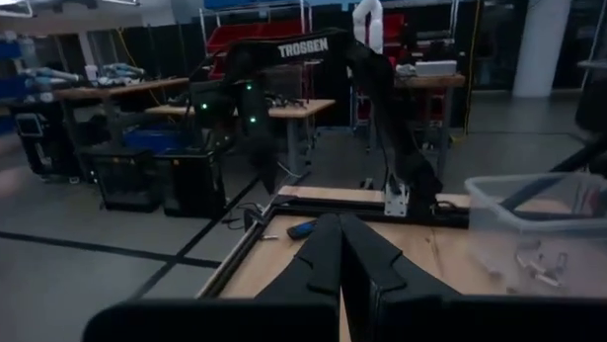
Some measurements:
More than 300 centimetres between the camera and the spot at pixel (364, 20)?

no

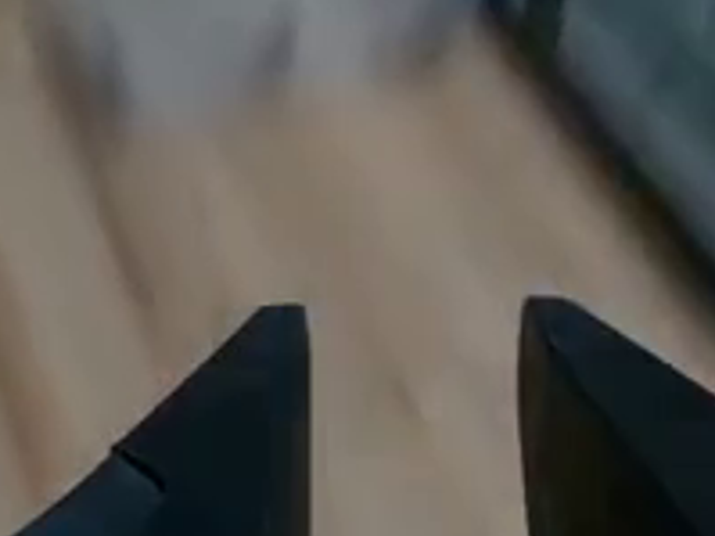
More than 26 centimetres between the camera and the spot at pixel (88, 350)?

yes

